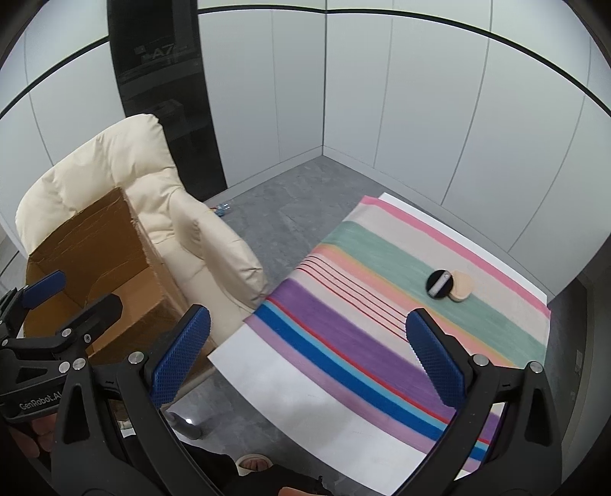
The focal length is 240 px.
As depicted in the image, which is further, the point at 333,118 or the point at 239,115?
the point at 333,118

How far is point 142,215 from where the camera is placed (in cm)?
51.0

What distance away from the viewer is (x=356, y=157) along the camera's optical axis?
140.4 centimetres

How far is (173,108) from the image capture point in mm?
753

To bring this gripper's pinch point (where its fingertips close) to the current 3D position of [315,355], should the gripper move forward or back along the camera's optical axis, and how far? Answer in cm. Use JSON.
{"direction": "forward", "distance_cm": 18.9}

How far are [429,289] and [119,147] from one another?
0.76 metres

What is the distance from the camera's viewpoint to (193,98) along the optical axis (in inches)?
30.99

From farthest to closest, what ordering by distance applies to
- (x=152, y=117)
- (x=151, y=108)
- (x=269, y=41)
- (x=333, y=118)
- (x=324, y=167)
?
(x=324, y=167) > (x=333, y=118) > (x=269, y=41) > (x=151, y=108) > (x=152, y=117)

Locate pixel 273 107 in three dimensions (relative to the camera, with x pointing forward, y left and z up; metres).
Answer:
(1.110, 0.174, 0.719)

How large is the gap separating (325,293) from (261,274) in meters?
0.11

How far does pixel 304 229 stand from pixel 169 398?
1072 millimetres

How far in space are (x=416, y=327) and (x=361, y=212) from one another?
45.5 centimetres

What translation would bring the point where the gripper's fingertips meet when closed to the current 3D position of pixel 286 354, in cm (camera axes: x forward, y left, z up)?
(19.1, 3.1, -13.3)

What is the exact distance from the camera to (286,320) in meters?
0.36

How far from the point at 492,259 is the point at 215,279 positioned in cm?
62.6

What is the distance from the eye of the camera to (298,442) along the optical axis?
0.23m

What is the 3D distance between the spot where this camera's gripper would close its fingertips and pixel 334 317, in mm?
250

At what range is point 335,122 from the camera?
4.478 ft

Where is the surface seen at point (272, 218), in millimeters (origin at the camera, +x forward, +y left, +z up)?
(1177, 171, 111)

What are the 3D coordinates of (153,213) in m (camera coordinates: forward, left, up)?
(0.509, 0.393, 0.071)

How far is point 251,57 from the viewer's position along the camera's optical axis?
828 millimetres

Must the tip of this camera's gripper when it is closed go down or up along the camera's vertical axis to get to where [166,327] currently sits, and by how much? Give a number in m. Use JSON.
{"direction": "down", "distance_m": 0.060}

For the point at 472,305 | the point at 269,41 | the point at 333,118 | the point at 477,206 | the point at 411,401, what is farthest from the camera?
the point at 333,118

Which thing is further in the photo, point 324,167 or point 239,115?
point 324,167

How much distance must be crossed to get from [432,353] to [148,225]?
65.1cm

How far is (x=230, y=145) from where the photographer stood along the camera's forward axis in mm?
1079

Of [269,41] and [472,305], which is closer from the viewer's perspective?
[472,305]
